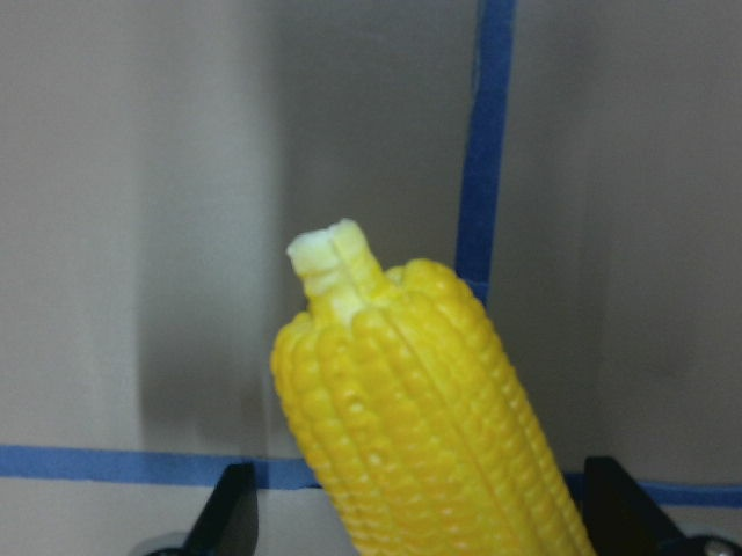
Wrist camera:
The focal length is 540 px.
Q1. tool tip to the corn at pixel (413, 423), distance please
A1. Roughly 0.058 m.

